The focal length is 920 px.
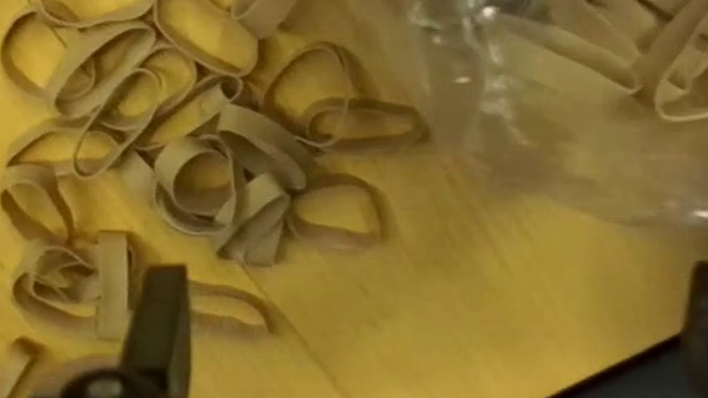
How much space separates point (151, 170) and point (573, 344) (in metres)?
0.243

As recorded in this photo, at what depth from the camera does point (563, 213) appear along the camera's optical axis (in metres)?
0.457

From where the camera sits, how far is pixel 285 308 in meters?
0.463

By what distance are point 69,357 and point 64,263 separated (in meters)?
0.058

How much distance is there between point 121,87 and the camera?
39.4 centimetres

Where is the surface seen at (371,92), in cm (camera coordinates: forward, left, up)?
(41.2, -0.7, 4.8)

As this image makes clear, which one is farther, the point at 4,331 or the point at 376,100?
the point at 4,331

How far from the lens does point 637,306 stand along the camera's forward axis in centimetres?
49.0

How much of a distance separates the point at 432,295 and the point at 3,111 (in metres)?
0.226

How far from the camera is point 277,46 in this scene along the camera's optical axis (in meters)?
0.396

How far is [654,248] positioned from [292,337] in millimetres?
188

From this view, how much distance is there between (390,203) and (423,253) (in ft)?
0.112

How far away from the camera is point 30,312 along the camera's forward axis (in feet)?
1.460

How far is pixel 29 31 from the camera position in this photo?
1.237 ft

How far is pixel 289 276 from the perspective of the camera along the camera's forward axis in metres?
0.454

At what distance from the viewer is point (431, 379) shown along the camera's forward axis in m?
0.497

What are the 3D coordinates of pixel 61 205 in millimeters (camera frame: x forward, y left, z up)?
(418, 137, -3)

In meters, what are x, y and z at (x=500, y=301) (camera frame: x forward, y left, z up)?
(0.478, -0.074, -0.053)

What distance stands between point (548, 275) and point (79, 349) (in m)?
0.242
